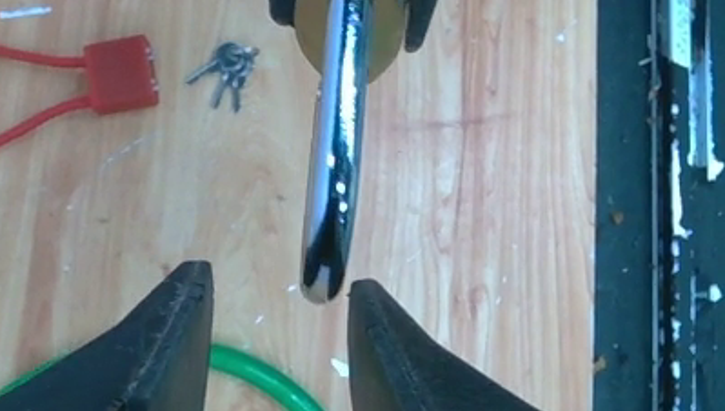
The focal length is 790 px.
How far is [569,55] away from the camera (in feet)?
1.353

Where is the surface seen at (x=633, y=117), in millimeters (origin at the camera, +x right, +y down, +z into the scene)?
(138, -46, 420)

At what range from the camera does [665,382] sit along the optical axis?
39.7 centimetres

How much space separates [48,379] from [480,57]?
34.5 cm

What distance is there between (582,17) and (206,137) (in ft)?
0.667

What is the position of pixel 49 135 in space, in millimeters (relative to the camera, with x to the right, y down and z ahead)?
(-155, -34, 373)

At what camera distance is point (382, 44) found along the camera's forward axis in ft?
0.388

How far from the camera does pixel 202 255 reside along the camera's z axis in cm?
37.3

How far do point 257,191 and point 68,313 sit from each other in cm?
10.7

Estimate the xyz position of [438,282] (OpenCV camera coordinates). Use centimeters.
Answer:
(3.5, 3.7, 38.5)

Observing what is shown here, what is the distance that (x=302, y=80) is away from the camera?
393mm

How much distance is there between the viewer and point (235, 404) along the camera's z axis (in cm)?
36.4

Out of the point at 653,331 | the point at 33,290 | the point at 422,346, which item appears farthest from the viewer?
the point at 653,331

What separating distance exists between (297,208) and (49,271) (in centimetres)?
12.3

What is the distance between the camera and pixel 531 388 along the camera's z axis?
0.382m

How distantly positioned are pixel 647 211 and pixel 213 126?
22.2cm

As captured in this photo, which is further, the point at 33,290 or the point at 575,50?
the point at 575,50

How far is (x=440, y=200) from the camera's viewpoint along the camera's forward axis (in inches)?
15.43

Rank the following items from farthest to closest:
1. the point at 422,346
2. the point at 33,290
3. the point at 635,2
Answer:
the point at 635,2 > the point at 33,290 > the point at 422,346

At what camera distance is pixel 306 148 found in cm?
38.8

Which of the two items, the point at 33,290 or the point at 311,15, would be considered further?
the point at 33,290

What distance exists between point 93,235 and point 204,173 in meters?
0.061

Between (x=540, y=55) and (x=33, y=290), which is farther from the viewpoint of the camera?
(x=540, y=55)
